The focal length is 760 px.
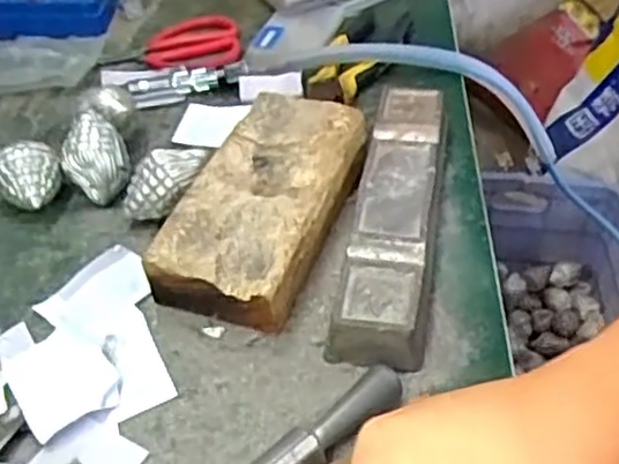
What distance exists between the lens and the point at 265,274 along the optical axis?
0.446 meters

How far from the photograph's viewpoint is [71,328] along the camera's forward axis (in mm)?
474

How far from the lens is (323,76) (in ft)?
2.056

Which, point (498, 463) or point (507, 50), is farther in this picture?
point (507, 50)

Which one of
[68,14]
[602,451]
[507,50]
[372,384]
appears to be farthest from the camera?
[507,50]

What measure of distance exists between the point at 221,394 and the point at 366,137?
21.9 centimetres

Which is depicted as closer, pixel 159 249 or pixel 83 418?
pixel 83 418

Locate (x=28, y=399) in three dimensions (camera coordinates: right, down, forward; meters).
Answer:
(-0.157, 0.094, 0.431)

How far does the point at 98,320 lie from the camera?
0.478 metres

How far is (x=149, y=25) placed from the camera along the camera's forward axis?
0.736 metres

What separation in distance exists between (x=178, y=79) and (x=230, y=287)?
267 mm

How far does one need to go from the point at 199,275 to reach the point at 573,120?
123.7cm

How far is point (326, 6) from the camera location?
0.721 m

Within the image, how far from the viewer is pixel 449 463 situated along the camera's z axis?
19.9cm

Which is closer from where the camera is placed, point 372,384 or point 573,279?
point 372,384

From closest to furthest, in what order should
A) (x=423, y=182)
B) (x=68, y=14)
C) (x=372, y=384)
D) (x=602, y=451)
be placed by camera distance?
(x=602, y=451) < (x=372, y=384) < (x=423, y=182) < (x=68, y=14)

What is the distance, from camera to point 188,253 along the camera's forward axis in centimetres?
46.4

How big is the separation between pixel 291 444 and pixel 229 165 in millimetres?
212

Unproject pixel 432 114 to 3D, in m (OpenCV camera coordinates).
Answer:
(0.090, -0.086, 0.555)

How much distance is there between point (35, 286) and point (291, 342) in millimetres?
181

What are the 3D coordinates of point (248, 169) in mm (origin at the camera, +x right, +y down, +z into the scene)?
(-42, -44, 527)

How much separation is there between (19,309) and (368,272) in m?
0.226

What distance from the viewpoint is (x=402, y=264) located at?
458mm
